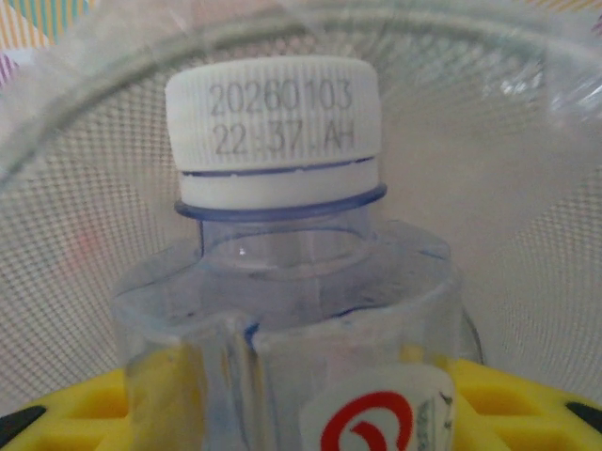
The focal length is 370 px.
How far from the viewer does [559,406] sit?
0.061 m

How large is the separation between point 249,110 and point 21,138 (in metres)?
0.082

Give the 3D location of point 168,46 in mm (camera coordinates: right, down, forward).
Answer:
(-36, -51, 104)

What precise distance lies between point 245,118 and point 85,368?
0.424ft

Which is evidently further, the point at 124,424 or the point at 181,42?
the point at 181,42

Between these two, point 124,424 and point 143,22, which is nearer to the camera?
point 124,424

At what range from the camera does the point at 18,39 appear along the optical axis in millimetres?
410

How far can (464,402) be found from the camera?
6.3 centimetres

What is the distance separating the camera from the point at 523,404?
64 mm

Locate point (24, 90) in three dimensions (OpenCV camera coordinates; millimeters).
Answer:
(-76, -38, 103)

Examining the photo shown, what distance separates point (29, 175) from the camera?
0.112m

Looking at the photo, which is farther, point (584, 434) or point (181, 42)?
point (181, 42)

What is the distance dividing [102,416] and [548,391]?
0.082 metres

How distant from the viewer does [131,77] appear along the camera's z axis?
0.108 metres

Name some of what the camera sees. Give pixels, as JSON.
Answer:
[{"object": "clear bottle", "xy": [283, 320]}]

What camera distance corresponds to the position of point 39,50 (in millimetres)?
423

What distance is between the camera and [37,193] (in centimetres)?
11.5

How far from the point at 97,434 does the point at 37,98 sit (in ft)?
0.306
